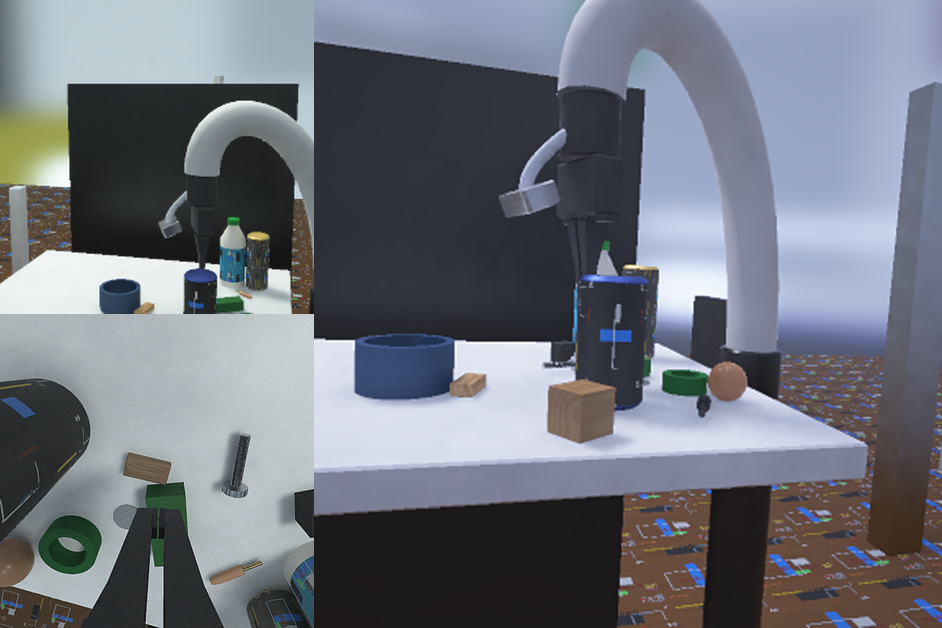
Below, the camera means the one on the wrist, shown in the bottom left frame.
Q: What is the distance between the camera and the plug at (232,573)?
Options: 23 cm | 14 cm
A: 23 cm
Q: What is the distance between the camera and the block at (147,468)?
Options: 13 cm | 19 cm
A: 19 cm
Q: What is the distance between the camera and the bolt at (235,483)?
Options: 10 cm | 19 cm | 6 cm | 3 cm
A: 19 cm
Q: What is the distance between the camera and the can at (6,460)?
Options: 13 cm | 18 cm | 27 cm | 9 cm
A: 9 cm
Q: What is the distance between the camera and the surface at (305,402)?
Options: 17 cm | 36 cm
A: 17 cm
